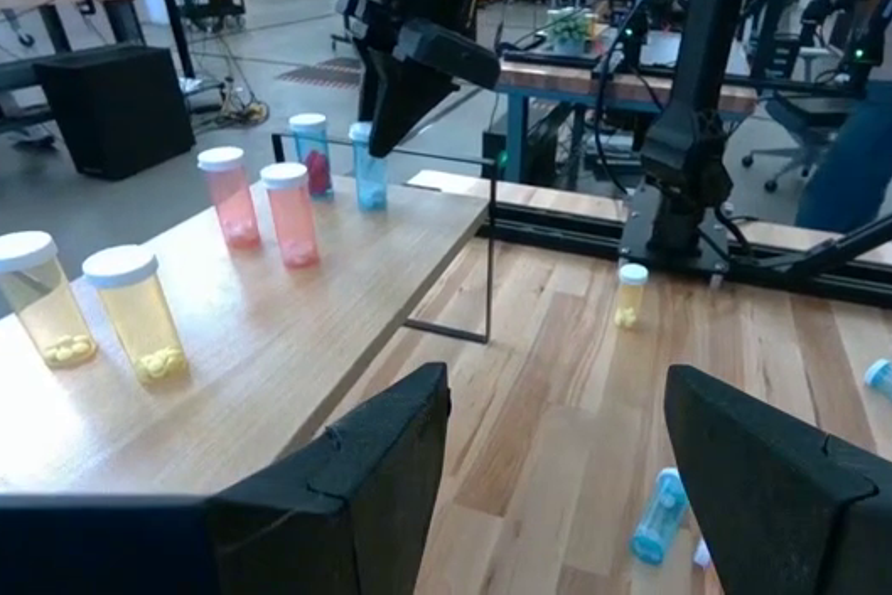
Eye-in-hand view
What is the longest measurement of the yellow bottle @ <122, 267>?
2.5 inches.

Find the depth of the yellow bottle @ <122, 267>.
9.0 inches.

From this vantage point, how far off is the blue bottle @ <887, 378>?
18.8 inches.

